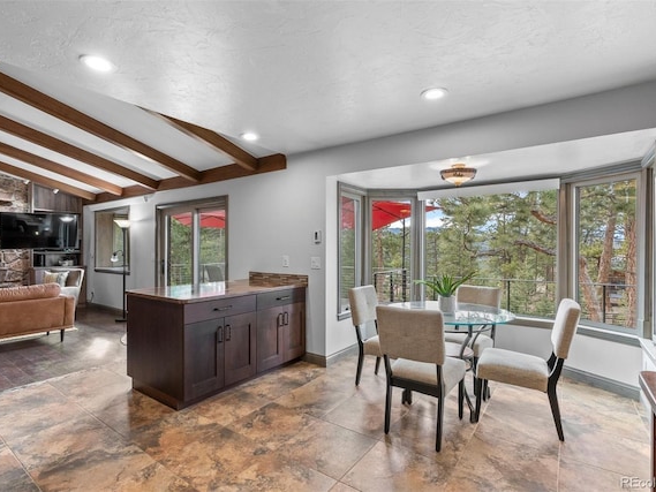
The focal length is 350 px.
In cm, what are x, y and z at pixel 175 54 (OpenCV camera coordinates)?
(-84, -105, 190)

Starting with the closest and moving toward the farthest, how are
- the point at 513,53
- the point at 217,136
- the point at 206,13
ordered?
the point at 206,13
the point at 513,53
the point at 217,136

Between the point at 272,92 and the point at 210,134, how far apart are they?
148 centimetres

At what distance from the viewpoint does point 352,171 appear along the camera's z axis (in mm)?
3550

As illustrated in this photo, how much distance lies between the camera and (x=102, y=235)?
743 centimetres

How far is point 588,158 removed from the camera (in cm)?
304

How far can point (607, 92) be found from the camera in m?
2.33

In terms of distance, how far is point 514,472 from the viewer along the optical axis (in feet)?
6.51

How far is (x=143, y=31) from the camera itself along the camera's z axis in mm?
1700

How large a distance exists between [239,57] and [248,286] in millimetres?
2318

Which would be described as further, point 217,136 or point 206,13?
point 217,136

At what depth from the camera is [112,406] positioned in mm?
2782

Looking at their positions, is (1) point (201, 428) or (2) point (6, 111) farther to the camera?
(2) point (6, 111)

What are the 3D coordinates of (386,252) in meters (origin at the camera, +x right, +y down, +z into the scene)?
(0.80, 0.09, 4.71)

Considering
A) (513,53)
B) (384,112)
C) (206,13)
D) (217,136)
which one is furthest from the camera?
(217,136)

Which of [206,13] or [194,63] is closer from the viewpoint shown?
[206,13]

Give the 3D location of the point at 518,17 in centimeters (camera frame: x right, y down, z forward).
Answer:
(88, -105, 160)

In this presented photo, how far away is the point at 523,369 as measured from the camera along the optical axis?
240cm

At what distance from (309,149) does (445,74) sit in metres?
1.89

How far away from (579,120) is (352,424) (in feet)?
8.83

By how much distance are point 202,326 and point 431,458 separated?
6.27 feet

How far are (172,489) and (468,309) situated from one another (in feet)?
8.50

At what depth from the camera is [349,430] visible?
2.44 meters
